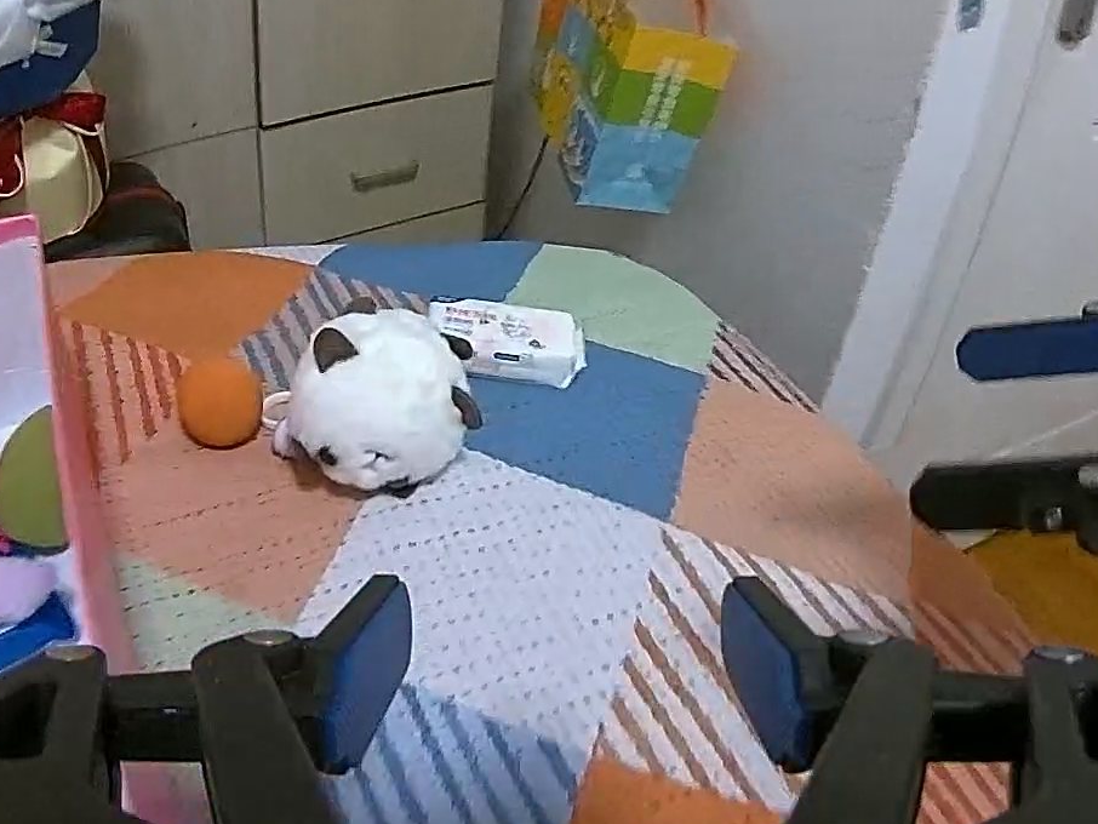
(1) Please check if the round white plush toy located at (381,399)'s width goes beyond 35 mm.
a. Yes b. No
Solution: a.
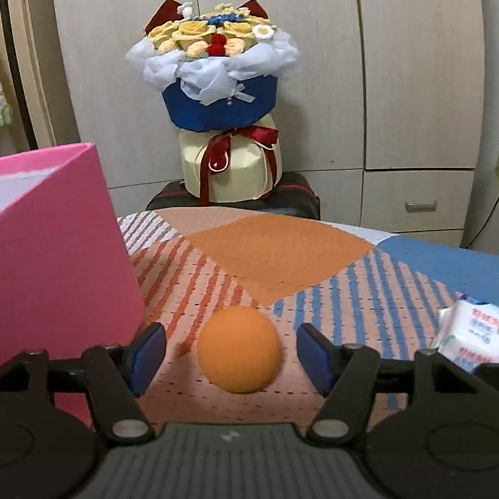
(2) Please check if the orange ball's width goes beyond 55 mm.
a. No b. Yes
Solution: a.
